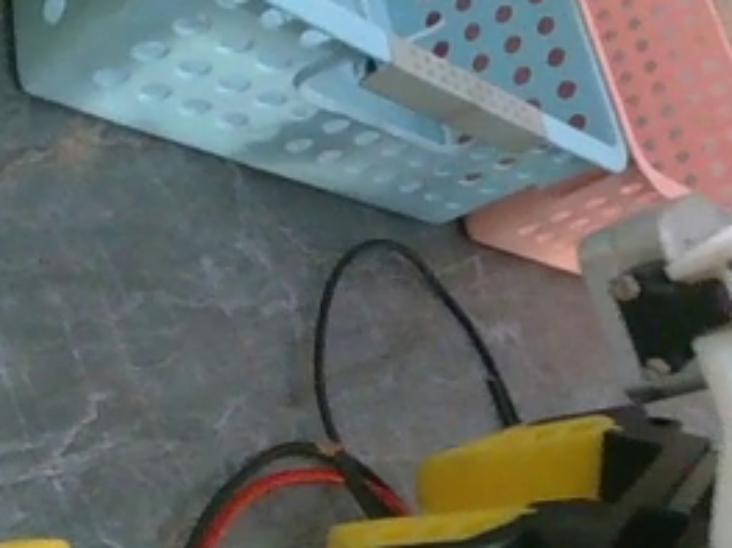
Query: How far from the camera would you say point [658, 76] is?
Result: Around 61 centimeters.
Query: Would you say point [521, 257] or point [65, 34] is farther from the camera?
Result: Point [521, 257].
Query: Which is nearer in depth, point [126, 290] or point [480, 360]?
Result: Point [126, 290].
